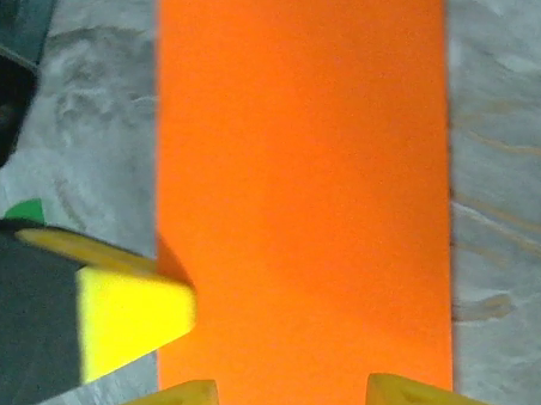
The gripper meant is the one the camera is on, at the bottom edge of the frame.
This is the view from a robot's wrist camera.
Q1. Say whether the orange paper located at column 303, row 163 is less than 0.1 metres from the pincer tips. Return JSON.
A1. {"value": true}

